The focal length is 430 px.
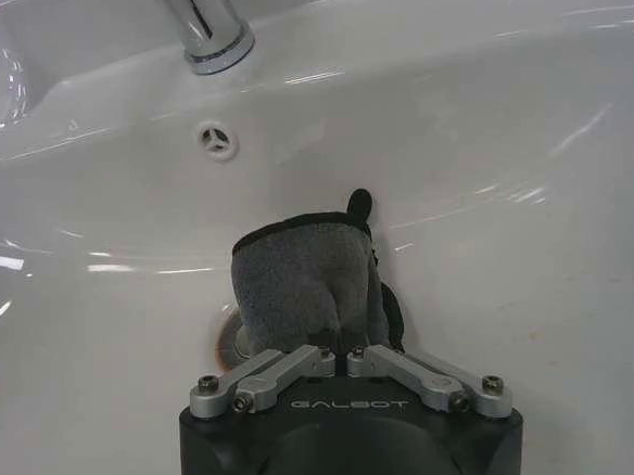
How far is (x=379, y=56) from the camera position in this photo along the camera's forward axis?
23.7 centimetres

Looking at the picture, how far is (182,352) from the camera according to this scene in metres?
0.31

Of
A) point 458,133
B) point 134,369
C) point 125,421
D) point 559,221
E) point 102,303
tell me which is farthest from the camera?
point 102,303

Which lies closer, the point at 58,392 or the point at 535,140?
the point at 535,140

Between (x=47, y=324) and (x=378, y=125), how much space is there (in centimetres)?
30.3

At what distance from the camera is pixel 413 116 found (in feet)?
0.80

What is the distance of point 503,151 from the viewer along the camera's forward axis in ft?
0.77

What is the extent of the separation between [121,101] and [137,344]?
7.17 inches

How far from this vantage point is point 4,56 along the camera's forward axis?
1.150 feet

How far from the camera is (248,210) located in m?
0.30

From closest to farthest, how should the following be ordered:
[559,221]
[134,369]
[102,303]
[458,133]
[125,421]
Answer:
[559,221] < [458,133] < [125,421] < [134,369] < [102,303]

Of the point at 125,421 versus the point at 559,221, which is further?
the point at 125,421

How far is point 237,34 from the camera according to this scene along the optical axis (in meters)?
0.28

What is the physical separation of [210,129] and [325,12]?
0.11m

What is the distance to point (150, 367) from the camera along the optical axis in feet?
1.00

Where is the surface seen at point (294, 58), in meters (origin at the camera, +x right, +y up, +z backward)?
(-0.014, 0.112, -0.264)

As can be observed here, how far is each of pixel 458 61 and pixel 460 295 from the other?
0.413 ft

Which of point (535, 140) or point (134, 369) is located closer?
point (535, 140)

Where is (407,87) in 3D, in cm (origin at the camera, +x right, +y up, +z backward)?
(5.0, 8.3, -23.4)

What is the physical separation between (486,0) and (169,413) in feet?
1.04

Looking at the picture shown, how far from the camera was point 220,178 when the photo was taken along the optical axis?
295 mm

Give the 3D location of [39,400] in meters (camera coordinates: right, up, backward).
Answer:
(-0.209, -0.123, -0.314)

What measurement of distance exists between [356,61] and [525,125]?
3.87 inches
